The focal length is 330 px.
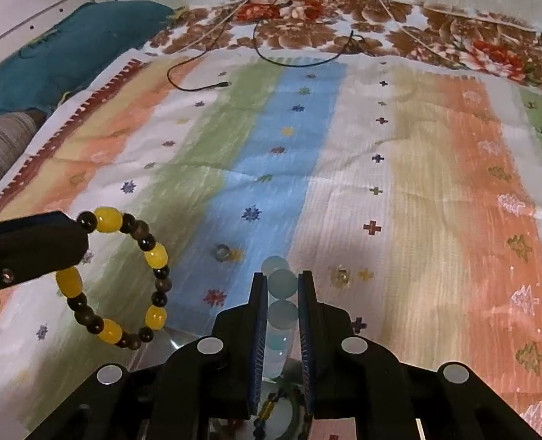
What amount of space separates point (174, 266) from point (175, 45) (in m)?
0.73

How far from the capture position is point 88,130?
0.58 metres

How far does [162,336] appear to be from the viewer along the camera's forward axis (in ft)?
0.95

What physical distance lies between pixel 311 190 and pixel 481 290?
0.762 ft

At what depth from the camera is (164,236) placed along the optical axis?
381 mm

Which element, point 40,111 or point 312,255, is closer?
point 312,255

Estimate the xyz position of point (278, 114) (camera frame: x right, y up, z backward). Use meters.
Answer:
(0.011, 0.174, -0.523)

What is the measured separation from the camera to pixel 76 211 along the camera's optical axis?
1.381 ft

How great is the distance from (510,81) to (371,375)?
773 millimetres

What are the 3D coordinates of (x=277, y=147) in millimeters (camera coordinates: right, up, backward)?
(10, 105, -467)

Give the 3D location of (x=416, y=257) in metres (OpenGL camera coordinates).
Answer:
(0.152, -0.041, -0.319)

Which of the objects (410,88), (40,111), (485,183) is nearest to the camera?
(485,183)

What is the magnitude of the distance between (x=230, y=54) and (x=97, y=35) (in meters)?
0.42

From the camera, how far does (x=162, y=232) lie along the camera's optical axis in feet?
1.26

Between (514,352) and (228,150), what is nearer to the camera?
(514,352)

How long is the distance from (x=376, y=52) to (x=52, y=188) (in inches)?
28.55

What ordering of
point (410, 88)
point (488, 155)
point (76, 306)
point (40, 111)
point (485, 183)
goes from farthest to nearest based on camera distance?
point (40, 111) → point (410, 88) → point (488, 155) → point (485, 183) → point (76, 306)

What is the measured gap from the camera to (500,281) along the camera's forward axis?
0.936 ft

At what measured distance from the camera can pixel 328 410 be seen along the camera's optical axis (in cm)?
6.8

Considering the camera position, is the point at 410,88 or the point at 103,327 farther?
the point at 410,88

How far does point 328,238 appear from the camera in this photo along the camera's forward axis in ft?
1.16

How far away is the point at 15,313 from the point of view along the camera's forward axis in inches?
12.34

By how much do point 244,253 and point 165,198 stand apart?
0.14 m
